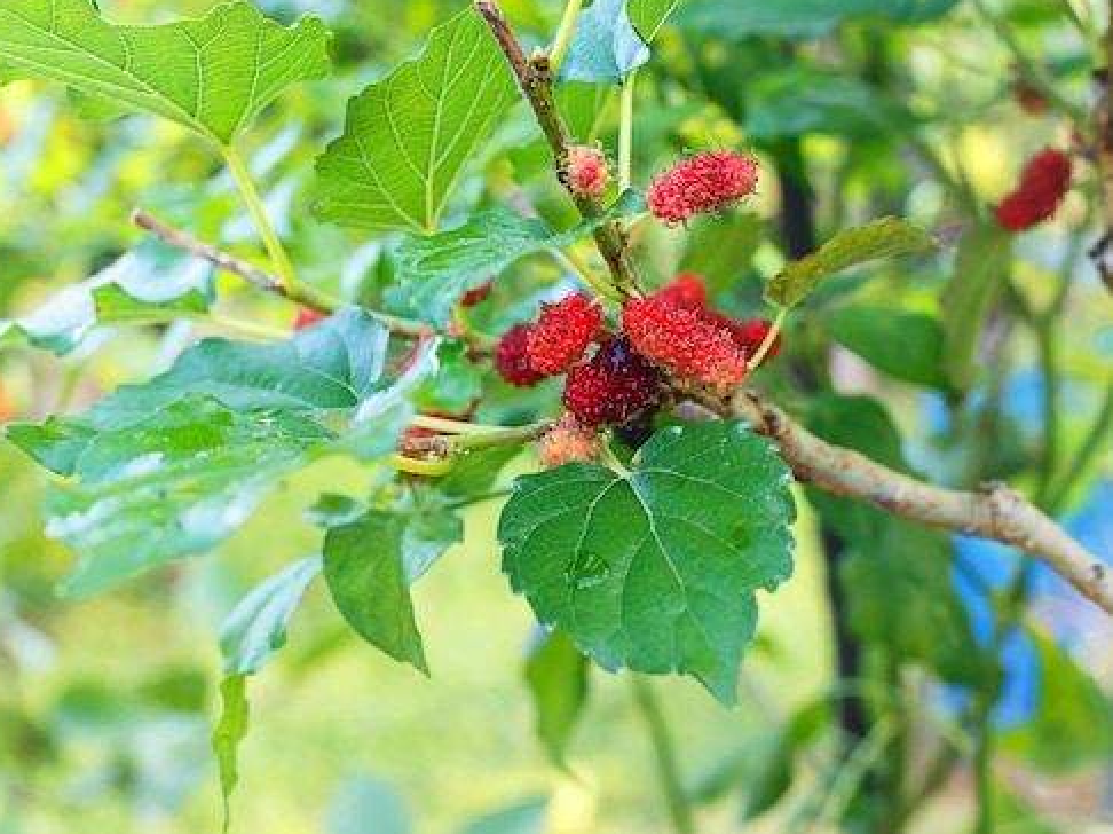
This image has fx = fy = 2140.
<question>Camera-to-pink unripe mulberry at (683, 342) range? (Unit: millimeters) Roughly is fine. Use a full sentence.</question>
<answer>The distance from the camera to the pink unripe mulberry at (683, 342) is 387 mm.</answer>
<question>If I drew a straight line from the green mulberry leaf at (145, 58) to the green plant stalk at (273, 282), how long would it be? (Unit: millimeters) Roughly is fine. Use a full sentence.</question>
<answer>The green mulberry leaf at (145, 58) and the green plant stalk at (273, 282) are 68 mm apart.</answer>
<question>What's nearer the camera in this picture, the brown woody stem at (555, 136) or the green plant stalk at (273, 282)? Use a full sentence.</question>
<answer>Of the brown woody stem at (555, 136) and the green plant stalk at (273, 282), nearest the camera position is the brown woody stem.</answer>
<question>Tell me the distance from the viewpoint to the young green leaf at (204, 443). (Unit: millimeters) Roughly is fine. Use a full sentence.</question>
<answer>The z-distance from the camera to the young green leaf at (204, 443) is 368 mm.</answer>
